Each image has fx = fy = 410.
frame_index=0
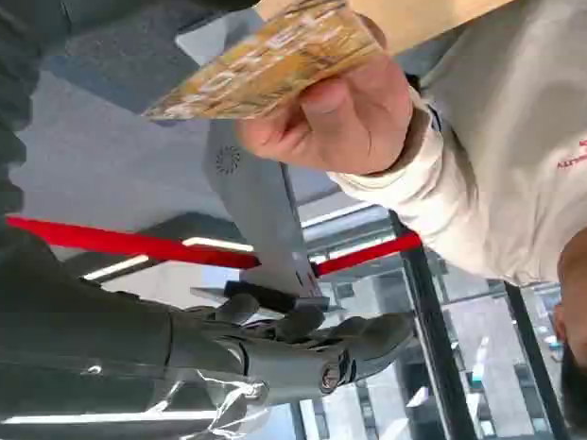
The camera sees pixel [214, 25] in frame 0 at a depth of 1.3 metres.
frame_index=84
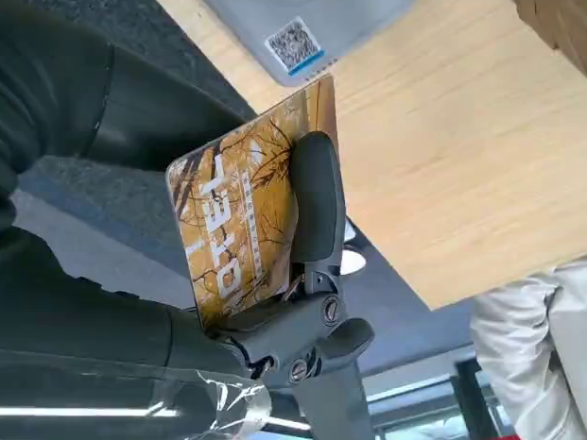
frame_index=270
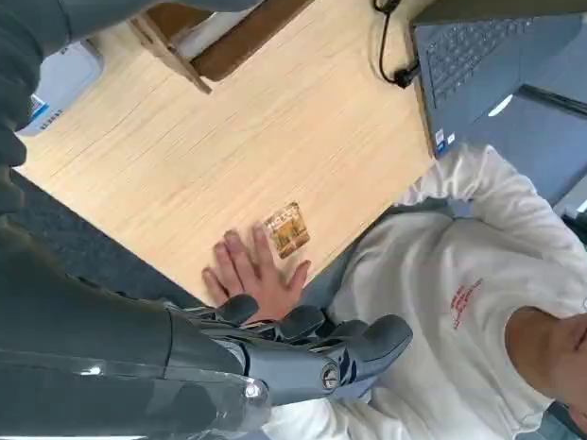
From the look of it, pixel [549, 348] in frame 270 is 0.5 metres from the camera.
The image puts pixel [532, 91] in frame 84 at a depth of 0.3 metres.
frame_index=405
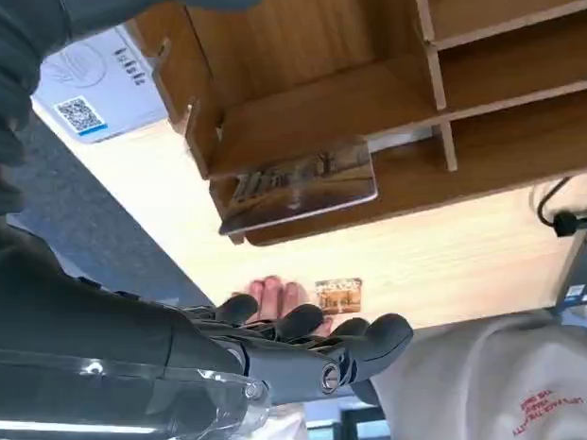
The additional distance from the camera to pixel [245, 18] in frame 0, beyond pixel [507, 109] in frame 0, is 0.7 metres.
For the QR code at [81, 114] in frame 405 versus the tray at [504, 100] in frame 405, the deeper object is the QR code.
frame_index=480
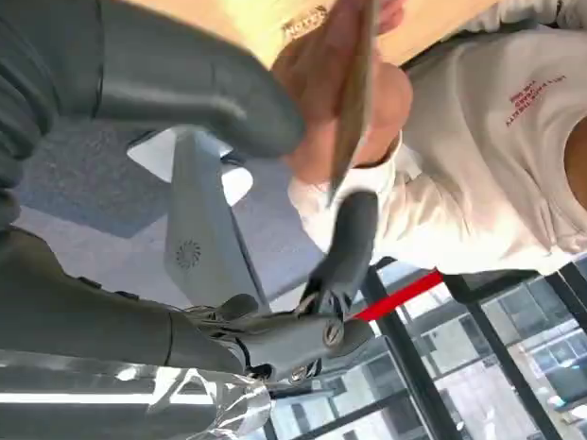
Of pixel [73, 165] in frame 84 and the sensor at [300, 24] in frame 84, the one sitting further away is pixel [73, 165] in frame 84.
